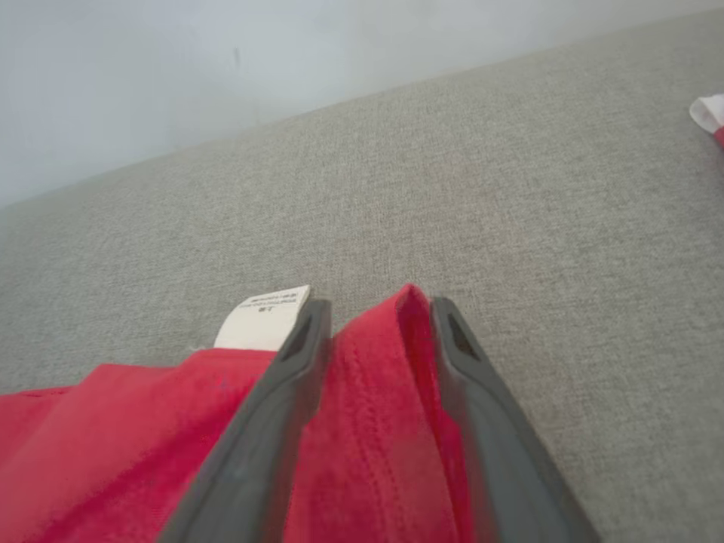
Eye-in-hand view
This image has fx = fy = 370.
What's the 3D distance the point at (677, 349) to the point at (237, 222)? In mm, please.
190 mm

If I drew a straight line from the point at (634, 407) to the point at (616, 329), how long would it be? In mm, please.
24 mm

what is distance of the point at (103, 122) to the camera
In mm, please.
429 mm

